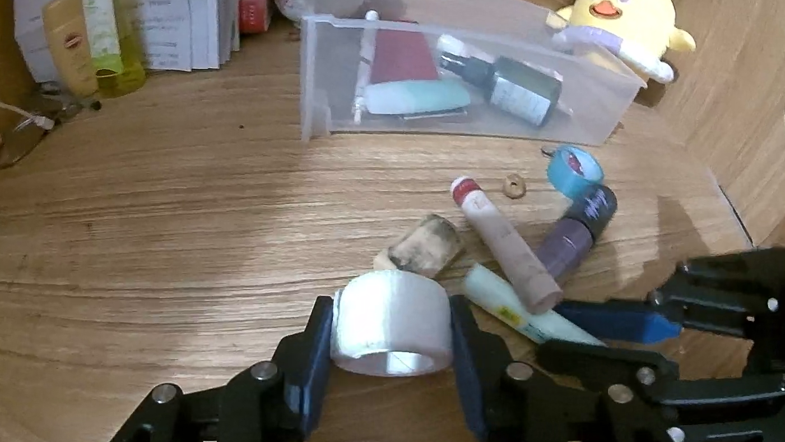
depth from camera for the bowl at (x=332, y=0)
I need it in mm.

It's about 264 mm away.

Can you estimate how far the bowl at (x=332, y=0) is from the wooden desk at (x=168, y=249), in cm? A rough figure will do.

It comes to 25 cm.

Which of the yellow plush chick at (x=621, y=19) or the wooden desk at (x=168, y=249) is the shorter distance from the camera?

The nearer one is the wooden desk.

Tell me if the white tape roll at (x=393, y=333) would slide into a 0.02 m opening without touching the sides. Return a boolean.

False

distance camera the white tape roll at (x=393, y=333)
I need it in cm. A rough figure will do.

Estimated at 9 cm.

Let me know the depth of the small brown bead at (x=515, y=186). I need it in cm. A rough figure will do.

Close to 20 cm.

